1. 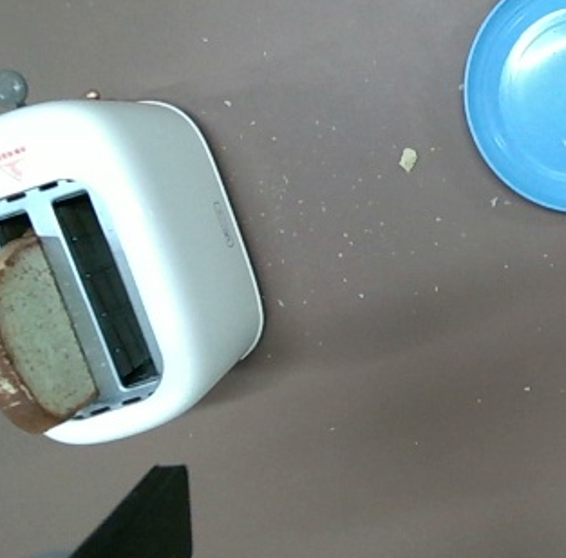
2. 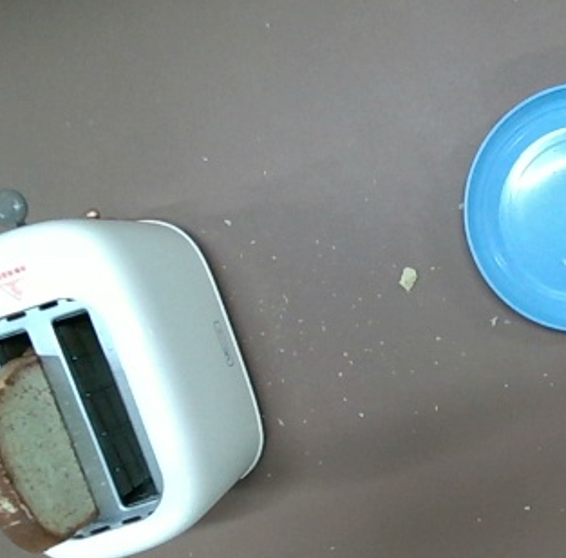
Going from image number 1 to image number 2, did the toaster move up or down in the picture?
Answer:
Down.
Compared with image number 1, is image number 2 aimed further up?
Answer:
Yes.
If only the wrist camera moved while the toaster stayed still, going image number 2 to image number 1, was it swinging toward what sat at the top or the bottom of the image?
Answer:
The bottom.
